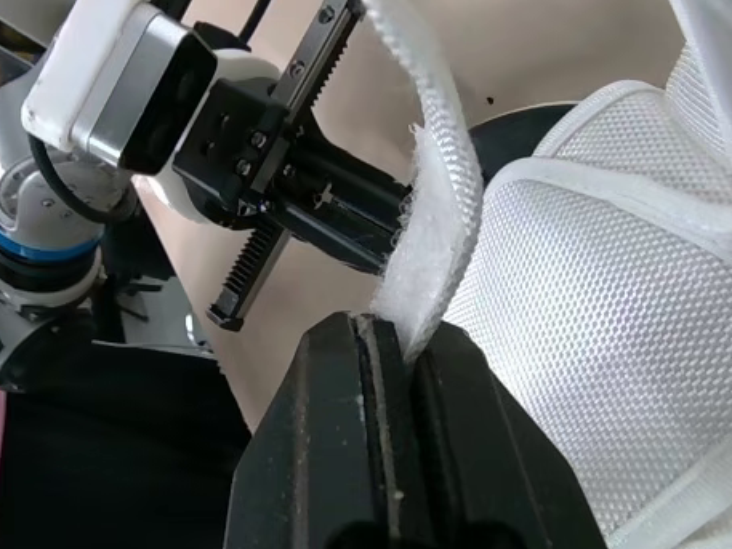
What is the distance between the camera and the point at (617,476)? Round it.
Estimated at 0.14 m.
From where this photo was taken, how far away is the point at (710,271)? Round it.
About 0.13 m from the camera.
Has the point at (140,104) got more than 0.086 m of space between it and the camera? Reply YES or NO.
YES
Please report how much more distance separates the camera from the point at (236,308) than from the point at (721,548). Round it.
It's 0.09 m deeper.
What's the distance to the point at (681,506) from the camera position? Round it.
It's about 0.13 m away.
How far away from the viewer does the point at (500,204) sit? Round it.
The depth is 0.18 m.
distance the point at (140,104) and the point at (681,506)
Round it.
I'd say 0.15 m.
